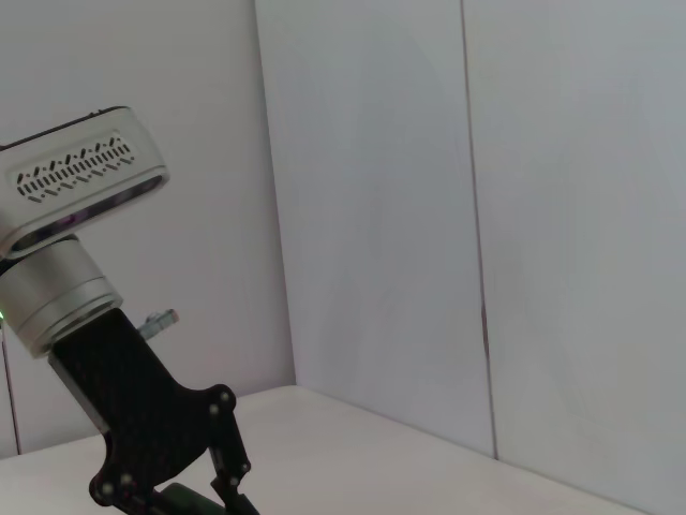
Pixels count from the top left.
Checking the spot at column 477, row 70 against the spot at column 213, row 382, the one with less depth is the spot at column 477, row 70.
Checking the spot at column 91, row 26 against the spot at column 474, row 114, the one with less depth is the spot at column 474, row 114.
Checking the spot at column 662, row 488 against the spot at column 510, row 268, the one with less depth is the spot at column 662, row 488.
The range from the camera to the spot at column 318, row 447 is 71.2 centimeters.
